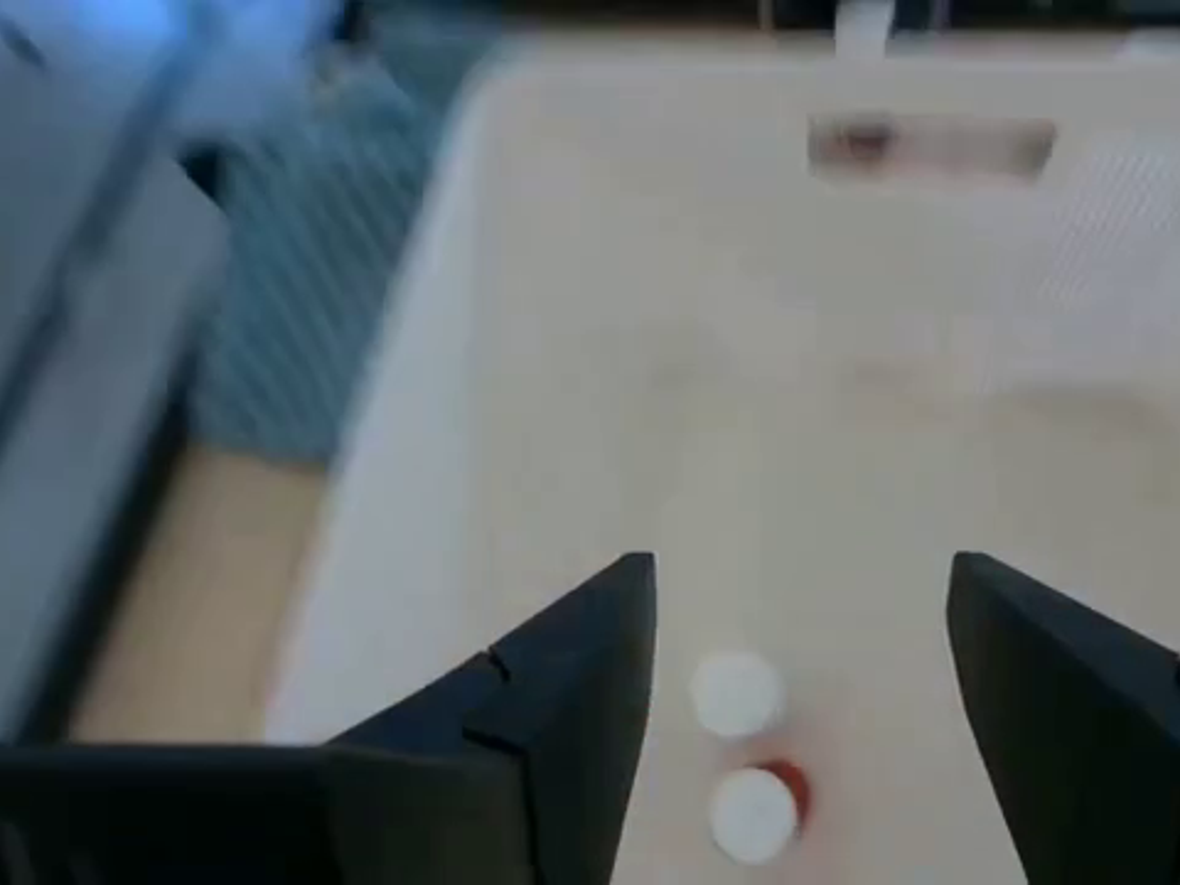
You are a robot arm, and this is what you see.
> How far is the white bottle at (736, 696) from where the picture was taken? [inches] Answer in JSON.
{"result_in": 12}
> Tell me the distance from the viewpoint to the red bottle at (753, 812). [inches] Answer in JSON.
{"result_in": 11}
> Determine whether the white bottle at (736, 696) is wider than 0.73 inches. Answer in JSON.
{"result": true}
